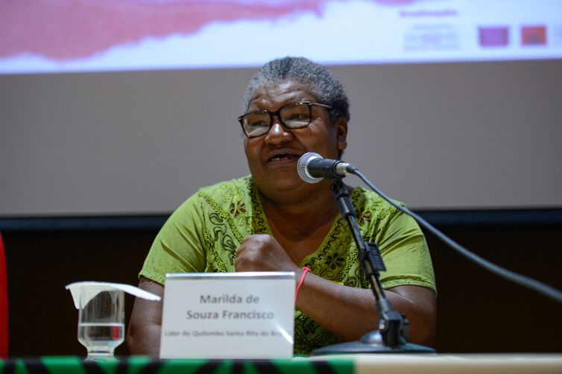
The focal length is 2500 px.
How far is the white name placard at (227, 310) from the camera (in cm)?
299.4
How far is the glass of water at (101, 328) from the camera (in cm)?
306.4
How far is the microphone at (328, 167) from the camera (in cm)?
315.9
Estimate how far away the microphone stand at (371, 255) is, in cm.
301.1
